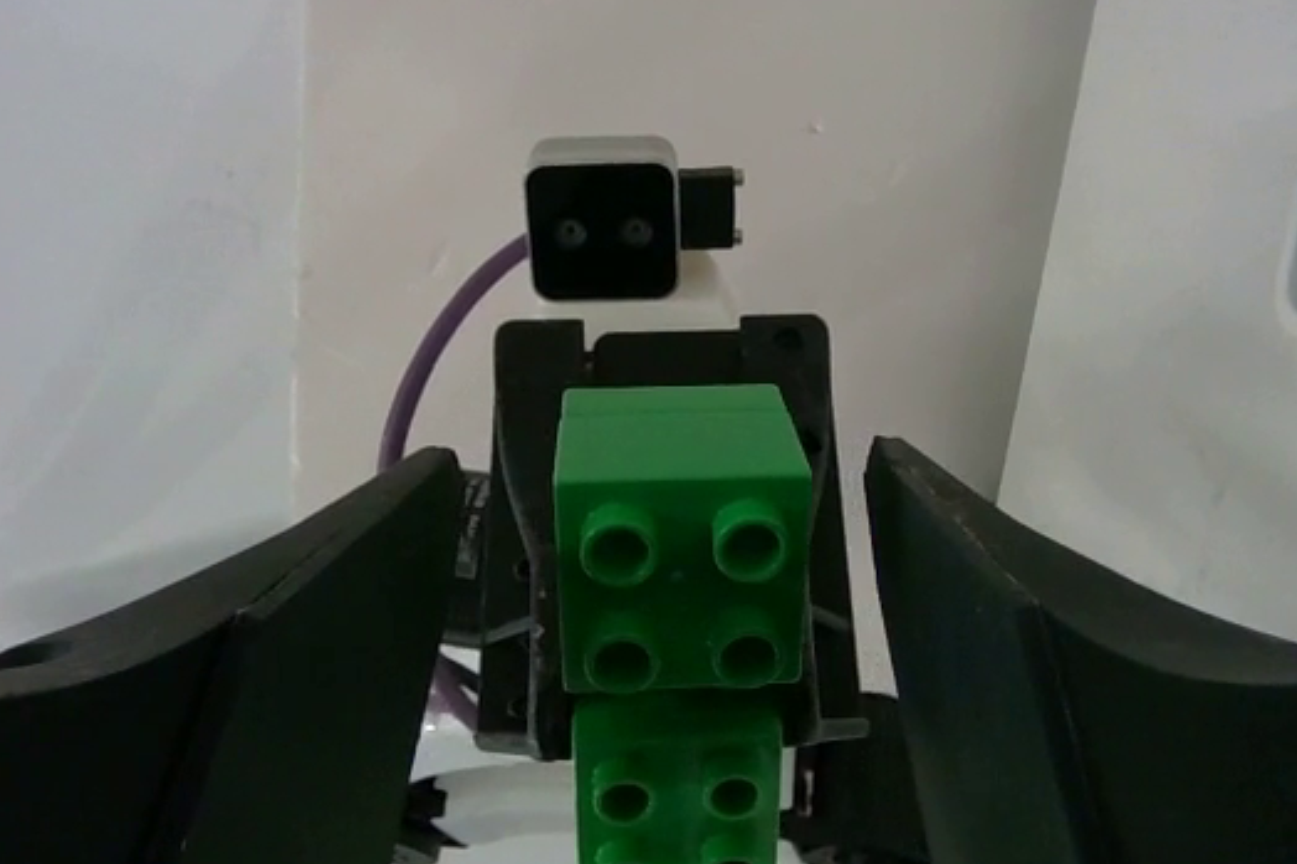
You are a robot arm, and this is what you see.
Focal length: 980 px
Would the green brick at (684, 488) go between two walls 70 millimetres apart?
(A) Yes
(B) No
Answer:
(A)
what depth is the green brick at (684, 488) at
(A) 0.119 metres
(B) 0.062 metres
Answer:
(A)
